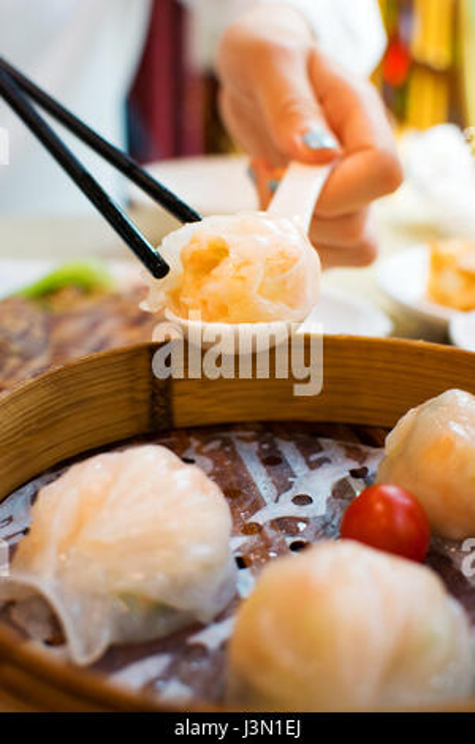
Estimate the camera's range to the spot at (154, 605). (in centimetres) Digits only.
=> 34.8
does the camera sit more than 50 cm from the cherry tomato at (388, 521)
(Y/N)
=> N
Could you estimate how far the spot at (165, 261) is from the camera? (in centimetres) Digits only.
=> 39.2
Say which is more distant from the camera: the green garnish at (72, 277) or the translucent dumpling wrapper at (238, 271).
=> green garnish
